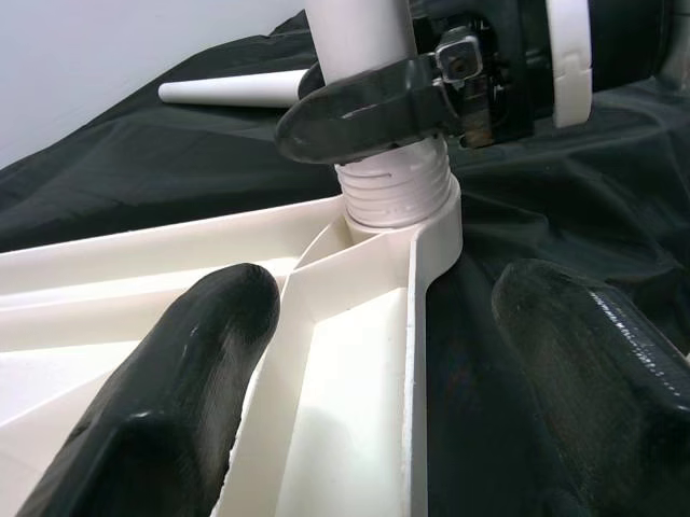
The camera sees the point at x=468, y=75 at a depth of 14.2 centimetres.
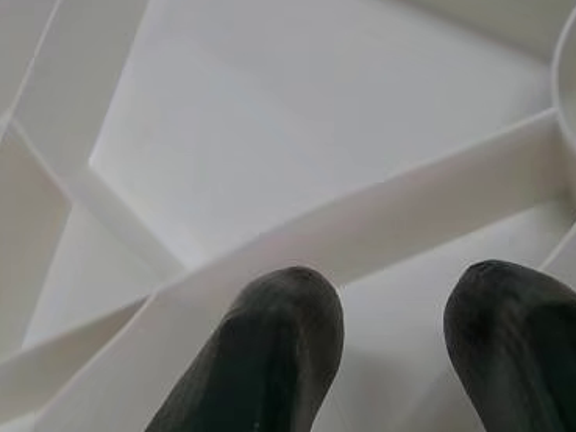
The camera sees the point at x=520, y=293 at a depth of 7.9 centimetres.
